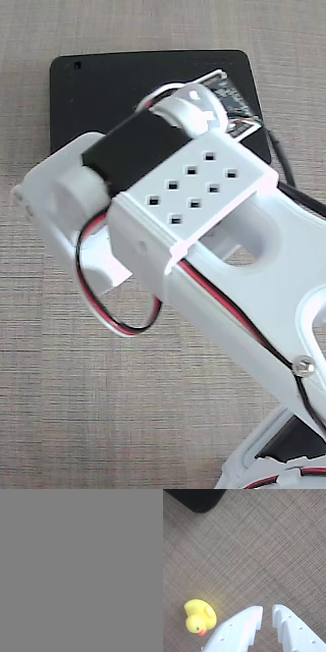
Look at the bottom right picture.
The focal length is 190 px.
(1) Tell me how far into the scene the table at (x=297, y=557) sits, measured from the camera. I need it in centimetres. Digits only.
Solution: 14.6
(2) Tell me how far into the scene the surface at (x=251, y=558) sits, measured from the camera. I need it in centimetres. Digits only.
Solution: 15.9
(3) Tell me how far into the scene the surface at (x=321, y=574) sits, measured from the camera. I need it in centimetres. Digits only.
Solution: 14.7
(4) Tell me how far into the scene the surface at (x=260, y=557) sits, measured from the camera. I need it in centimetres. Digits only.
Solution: 15.5
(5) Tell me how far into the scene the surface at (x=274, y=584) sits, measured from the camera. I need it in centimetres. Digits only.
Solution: 16.3
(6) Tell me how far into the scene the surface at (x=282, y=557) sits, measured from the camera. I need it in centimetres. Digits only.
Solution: 15.0
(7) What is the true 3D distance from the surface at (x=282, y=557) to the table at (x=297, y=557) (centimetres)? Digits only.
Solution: 1.3
